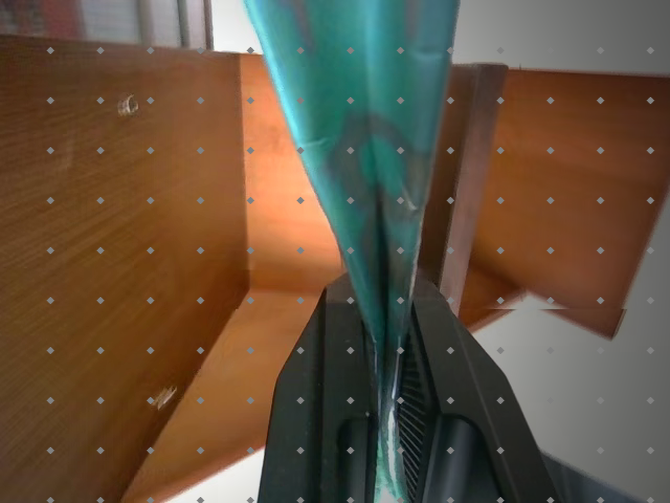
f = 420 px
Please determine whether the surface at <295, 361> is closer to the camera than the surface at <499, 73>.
yes

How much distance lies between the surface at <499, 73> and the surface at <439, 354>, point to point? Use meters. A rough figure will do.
0.16 meters

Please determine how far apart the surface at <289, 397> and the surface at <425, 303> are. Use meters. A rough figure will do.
0.03 meters

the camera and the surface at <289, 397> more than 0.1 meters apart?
no

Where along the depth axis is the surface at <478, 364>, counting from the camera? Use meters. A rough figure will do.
0.07 meters

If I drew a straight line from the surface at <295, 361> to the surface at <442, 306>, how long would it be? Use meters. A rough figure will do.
0.03 meters

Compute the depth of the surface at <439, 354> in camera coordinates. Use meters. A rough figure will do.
0.07 meters

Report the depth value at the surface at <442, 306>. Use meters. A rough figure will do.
0.08 meters

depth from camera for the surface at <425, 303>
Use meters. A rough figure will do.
0.08 meters

